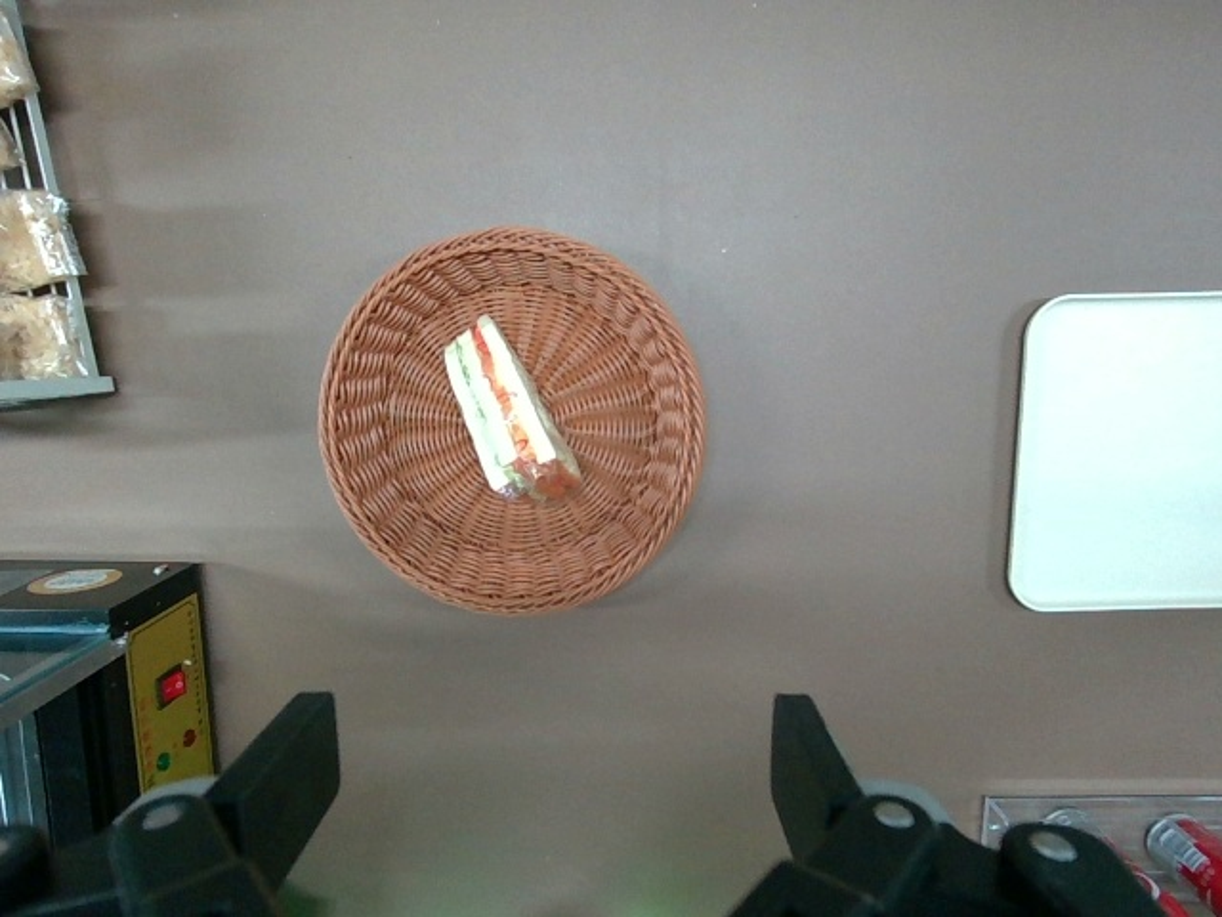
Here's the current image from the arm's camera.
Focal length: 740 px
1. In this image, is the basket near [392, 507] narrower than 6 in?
Nope
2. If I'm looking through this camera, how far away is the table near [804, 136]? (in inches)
Approx. 22.7 in
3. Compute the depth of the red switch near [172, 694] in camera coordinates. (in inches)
Approx. 23.0 in
